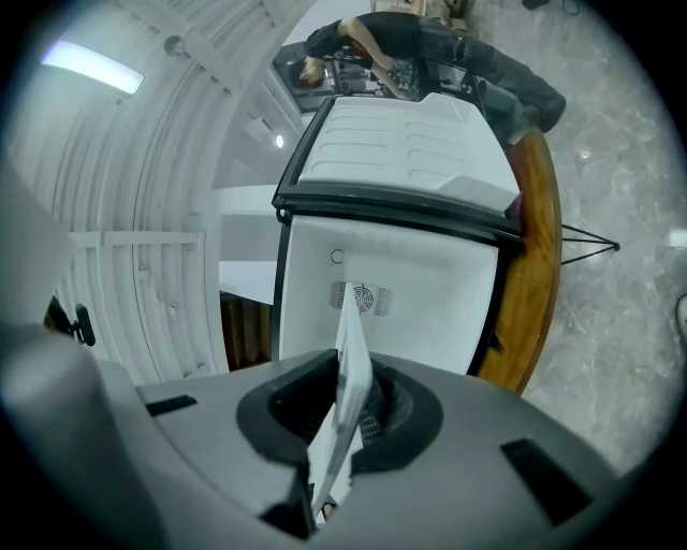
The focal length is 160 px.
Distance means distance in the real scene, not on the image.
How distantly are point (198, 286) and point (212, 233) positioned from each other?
0.592 metres

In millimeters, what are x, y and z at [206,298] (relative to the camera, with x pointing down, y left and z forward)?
(265, 1500, 1488)

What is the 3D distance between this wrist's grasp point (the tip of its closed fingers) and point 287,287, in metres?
0.227

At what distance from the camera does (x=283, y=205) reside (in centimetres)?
26.3

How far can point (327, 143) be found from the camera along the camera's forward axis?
0.897 feet

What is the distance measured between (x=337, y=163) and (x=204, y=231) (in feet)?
5.876

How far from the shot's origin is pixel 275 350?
32.0cm

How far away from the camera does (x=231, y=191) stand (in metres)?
1.217

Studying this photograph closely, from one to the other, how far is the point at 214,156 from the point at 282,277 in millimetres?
1942

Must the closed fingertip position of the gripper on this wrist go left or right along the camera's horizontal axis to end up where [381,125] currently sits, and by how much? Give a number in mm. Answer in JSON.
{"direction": "right", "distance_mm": 91}

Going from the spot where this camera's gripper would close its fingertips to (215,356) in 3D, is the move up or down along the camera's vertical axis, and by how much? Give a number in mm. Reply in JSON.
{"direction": "down", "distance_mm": 992}

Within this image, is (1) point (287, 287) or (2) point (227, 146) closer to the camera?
(1) point (287, 287)

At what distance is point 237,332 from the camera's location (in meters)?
2.082

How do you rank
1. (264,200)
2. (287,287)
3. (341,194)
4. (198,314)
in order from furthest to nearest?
1. (198,314)
2. (264,200)
3. (287,287)
4. (341,194)

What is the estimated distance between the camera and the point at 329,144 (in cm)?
27.2

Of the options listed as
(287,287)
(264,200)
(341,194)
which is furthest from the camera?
(264,200)

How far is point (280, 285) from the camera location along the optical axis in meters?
0.309

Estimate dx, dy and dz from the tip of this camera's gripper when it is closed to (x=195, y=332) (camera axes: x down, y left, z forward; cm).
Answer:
(66.6, 179.4, 143.2)

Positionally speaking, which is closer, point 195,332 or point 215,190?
point 215,190

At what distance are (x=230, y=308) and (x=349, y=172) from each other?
2.342 metres

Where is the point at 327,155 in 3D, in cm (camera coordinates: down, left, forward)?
(-22.6, 2.6, 26.7)

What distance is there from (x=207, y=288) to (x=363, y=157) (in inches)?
78.17

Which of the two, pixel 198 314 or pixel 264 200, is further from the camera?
pixel 198 314

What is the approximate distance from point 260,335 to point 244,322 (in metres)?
0.401

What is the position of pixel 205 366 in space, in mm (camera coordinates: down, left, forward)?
(1238, 1822, 1611)

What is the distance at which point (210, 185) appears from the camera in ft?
4.103

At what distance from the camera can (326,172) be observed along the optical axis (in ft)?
0.852
